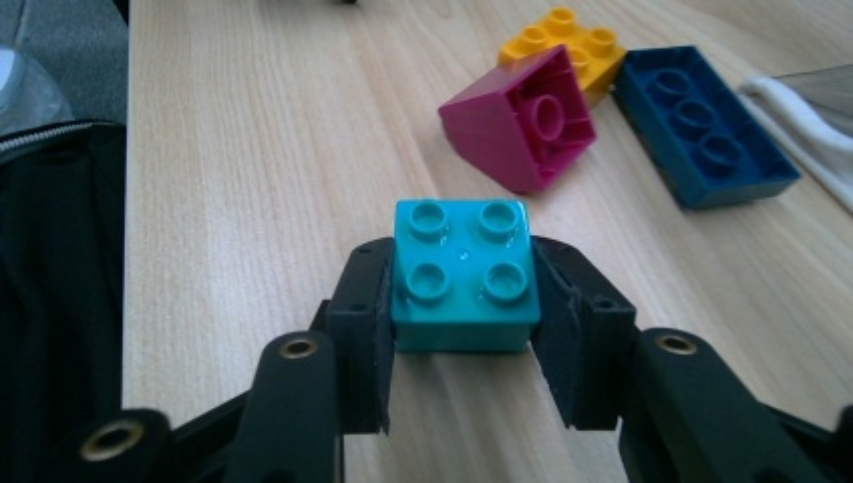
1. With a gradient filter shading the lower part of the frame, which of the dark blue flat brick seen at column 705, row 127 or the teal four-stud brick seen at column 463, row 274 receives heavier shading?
The teal four-stud brick
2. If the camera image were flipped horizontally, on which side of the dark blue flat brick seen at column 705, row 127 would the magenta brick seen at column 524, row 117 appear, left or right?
Right
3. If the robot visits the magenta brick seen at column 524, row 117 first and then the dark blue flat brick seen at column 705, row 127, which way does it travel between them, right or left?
Right
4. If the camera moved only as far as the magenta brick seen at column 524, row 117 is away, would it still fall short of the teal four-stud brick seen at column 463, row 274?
No
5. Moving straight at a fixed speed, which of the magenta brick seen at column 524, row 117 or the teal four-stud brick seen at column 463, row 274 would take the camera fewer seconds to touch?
The teal four-stud brick
